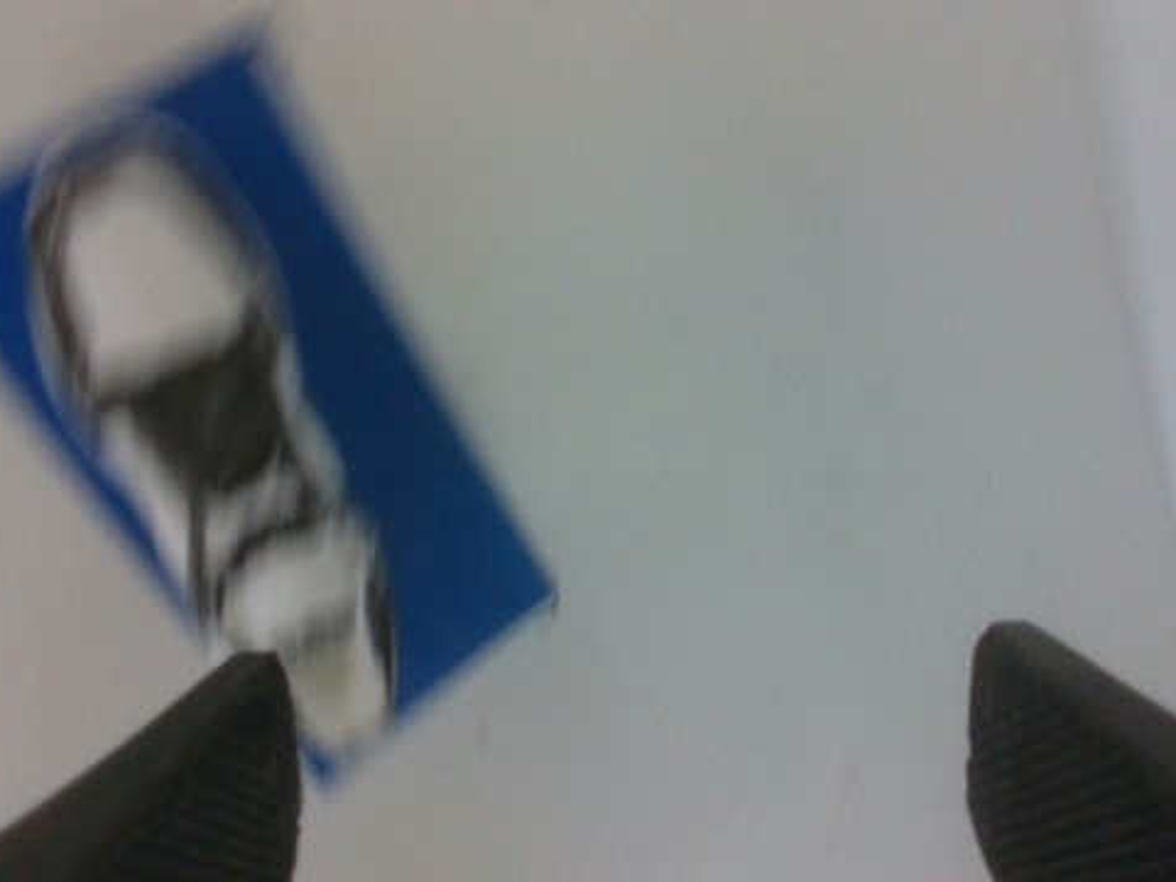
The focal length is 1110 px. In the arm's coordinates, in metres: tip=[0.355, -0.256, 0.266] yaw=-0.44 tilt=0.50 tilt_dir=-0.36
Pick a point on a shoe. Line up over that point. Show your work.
Shoe: pixel (160, 317)
Where the gripper would land: (267, 349)
Offset right in the image ≈ -0.023 m
Offset up in the image ≈ 0.011 m
Image right, in the arm's axes = (cos(yaw), sin(yaw)) = (cos(-0.44), sin(-0.44)) = (0.905, -0.426)
Image up, in the arm's axes = (-sin(yaw), cos(yaw)) = (0.426, 0.905)
Move = offset right × image right + offset up × image up = -0.023 × (0.905, -0.426) + 0.011 × (0.426, 0.905) = (-0.016, 0.020) m
New position = tip + move = (0.355, -0.256) + (-0.016, 0.020) = (0.339, -0.236) m
Length of the move = √((-0.016)² + 0.020²) = 0.026 m
Lined up already (within 0.02 m)? 0.026 ≥ 0.02, so no
